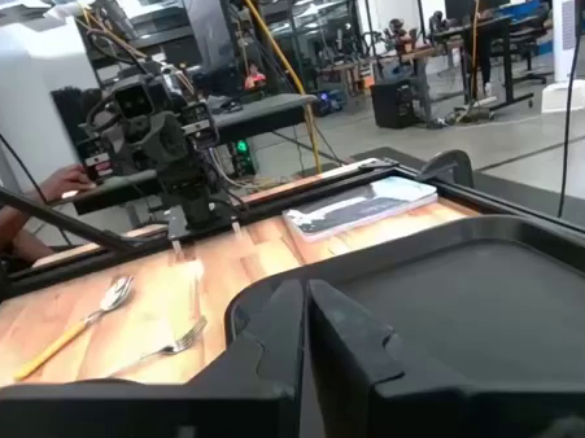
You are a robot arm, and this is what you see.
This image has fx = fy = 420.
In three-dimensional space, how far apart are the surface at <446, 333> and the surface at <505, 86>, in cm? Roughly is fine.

434

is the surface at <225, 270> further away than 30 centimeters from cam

Yes.

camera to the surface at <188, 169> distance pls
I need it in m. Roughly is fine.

0.69

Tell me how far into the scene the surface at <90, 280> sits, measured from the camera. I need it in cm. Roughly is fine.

65

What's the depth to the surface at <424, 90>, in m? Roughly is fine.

4.22

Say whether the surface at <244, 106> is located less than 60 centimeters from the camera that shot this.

No.

